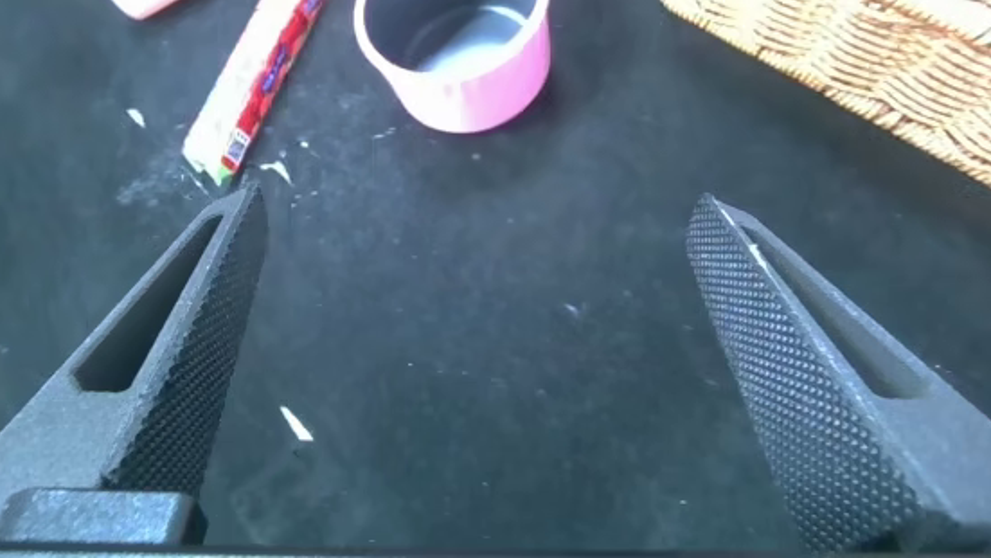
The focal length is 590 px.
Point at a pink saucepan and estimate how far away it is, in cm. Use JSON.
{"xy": [450, 11], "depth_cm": 31.1}
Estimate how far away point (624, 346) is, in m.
0.243
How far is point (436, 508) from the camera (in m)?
0.244
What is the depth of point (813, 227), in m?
0.237
